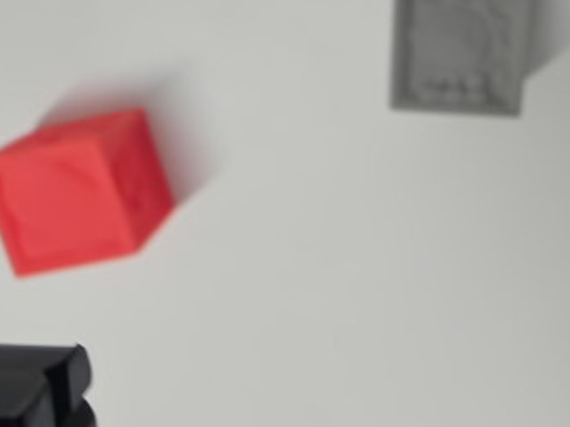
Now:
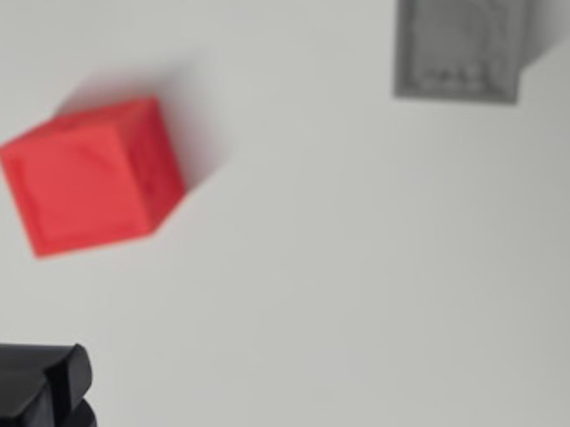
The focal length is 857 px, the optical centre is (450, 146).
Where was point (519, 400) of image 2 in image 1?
[521, 421]
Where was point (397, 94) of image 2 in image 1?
[394, 105]
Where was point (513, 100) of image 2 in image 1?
[515, 112]
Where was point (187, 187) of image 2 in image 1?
[175, 201]
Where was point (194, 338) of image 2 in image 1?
[182, 358]
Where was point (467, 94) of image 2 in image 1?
[467, 105]
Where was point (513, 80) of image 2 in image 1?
[515, 90]
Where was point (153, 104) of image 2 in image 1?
[139, 116]
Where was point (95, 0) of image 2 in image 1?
[78, 8]
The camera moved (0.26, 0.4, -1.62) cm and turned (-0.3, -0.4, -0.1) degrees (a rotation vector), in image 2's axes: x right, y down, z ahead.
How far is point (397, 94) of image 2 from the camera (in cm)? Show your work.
Match in image 1: (394, 105)
Lens distortion: small
Without the rotation = (394, 105) rotated by (0.3, 0.4, 0.1) degrees = (400, 100)
Disparity in y = 100 - 94 = 6 px, too small to triangulate
Depth by eye ~ 36.2 cm
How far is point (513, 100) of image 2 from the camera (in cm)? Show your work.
Match in image 1: (515, 112)
Lens distortion: small
Without the rotation = (515, 112) rotated by (0.3, 0.4, 0.1) degrees = (521, 108)
Disparity in x = 521 - 513 = 8 px, too small to triangulate
Depth by eye ~ 36.3 cm
